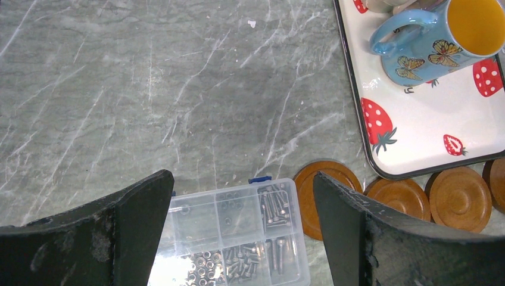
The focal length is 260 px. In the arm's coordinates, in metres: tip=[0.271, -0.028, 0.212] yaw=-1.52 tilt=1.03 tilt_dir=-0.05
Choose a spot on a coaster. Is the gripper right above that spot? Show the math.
Coaster: at (457, 187)
Going straight down, the gripper lands at: (222, 177)
Offset right in the image ≈ 0.359 m
Offset up in the image ≈ -0.012 m
Image right, in the arm's axes = (cos(yaw), sin(yaw)) = (cos(-1.52), sin(-1.52)) = (0.051, -0.999)
Image up, in the arm's axes = (-sin(yaw), cos(yaw)) = (0.999, 0.051)
Move = offset right × image right + offset up × image up = 0.359 × (0.051, -0.999) + (-0.012) × (0.999, 0.051) = (0.006, -0.359) m
Target = tip + move = (0.271, -0.028) + (0.006, -0.359) = (0.277, -0.387) m
Distance to move = √(0.006² + (-0.359)²) = 0.359 m
Lined up (within 0.02 m)? 0.359 ≥ 0.02, so no
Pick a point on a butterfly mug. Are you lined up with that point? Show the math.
Butterfly mug: at (451, 36)
Going straight down, the gripper lands at: (222, 177)
Offset right in the image ≈ 0.242 m
Offset up in the image ≈ 0.157 m
Image right, in the arm's axes = (cos(yaw), sin(yaw)) = (cos(-1.52), sin(-1.52)) = (0.051, -0.999)
Image up, in the arm's axes = (-sin(yaw), cos(yaw)) = (0.999, 0.051)
Move = offset right × image right + offset up × image up = 0.242 × (0.051, -0.999) + 0.157 × (0.999, 0.051) = (0.169, -0.234) m
Target = tip + move = (0.271, -0.028) + (0.169, -0.234) = (0.440, -0.262) m
Distance to move = √(0.169² + (-0.234)²) = 0.289 m
Lined up (within 0.02 m)? 0.289 ≥ 0.02, so no
